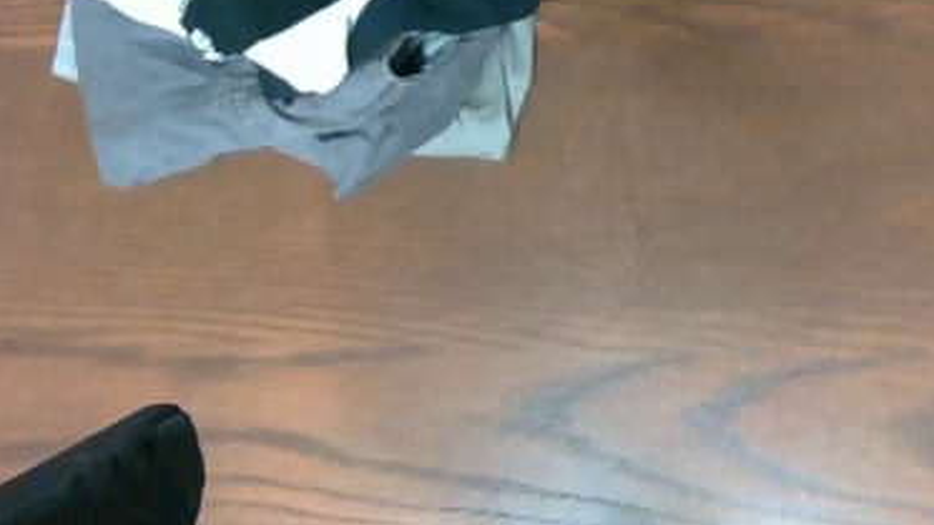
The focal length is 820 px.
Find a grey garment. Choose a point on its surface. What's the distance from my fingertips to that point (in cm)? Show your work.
Where the fingertips would meet: pixel (576, 445), depth ≈ 9.5 cm
Grey garment: pixel (182, 109), depth ≈ 43.2 cm
Ahead = object depth - fingertip depth = 43.2 - 9.5 = 33.7 cm
Right of the fingertips ≈ -21.4 cm
Down from the fingertips ≈ -5.9 cm
Straight-line distance = sqrt(ahead^2 + right^2 + down^2) = sqrt(33.7^2 + (-21.4)^2 + (-5.9)^2) = 40.4 cm
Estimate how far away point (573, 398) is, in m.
0.46
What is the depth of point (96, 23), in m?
0.46
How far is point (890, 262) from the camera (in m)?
0.45
